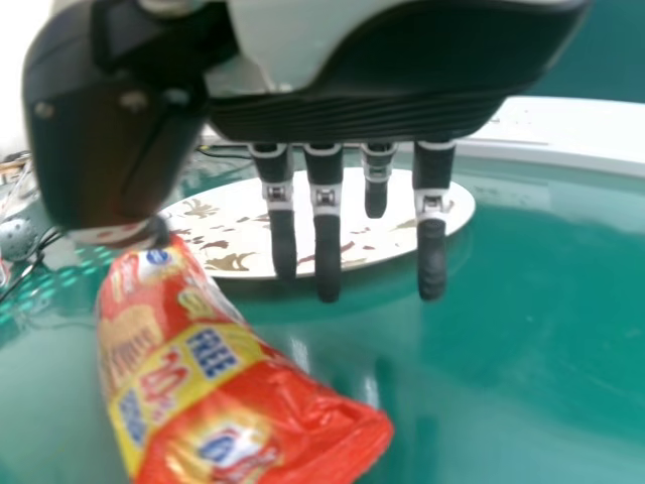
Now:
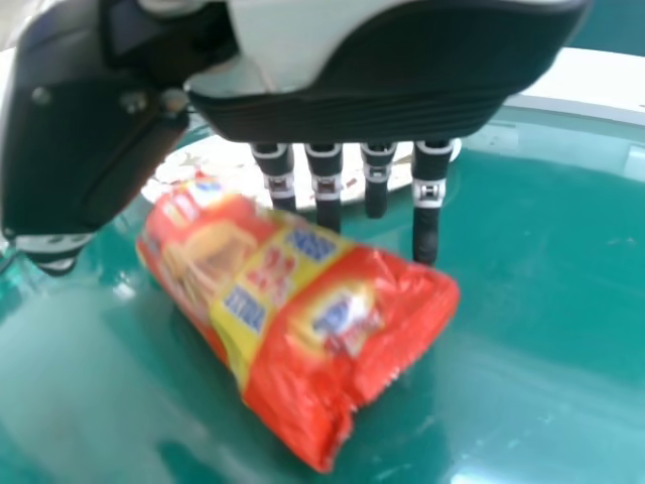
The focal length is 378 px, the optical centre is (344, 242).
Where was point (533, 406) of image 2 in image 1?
out of view
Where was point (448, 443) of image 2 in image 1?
out of view
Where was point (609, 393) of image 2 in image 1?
out of view
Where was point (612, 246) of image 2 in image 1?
[629, 335]
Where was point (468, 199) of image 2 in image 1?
[475, 270]
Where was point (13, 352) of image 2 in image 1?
out of view
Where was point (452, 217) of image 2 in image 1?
[452, 292]
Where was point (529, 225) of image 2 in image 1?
[538, 306]
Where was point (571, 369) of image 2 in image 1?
out of view
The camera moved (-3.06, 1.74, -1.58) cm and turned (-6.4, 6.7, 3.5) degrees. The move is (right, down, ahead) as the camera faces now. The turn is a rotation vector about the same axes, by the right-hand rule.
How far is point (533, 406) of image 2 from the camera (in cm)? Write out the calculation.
Match in image 1: out of view, so can't triangulate
Depth by eye ≈ 11.0 cm
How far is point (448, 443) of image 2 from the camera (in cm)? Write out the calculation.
Match in image 1: out of view, so can't triangulate
Depth by eye ≈ 10.4 cm
